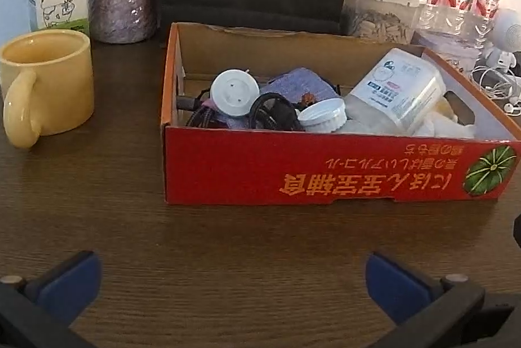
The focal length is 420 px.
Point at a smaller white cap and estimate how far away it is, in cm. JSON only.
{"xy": [235, 89], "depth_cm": 34.6}
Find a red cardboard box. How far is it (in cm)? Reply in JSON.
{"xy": [210, 165], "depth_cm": 29.6}
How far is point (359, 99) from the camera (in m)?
0.35
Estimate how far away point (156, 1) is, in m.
0.59
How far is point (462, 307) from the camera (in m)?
0.08
